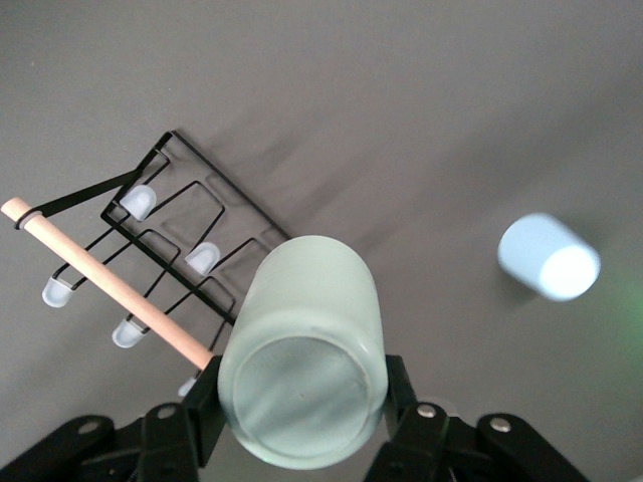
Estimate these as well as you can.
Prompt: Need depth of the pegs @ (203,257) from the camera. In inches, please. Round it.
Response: 12 in

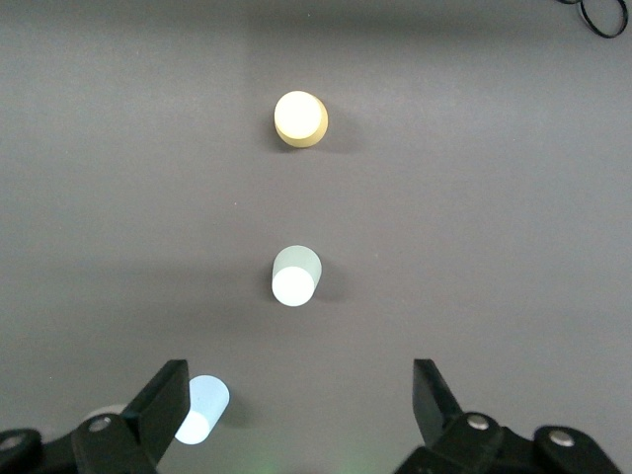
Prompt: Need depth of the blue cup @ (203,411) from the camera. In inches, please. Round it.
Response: 22 in

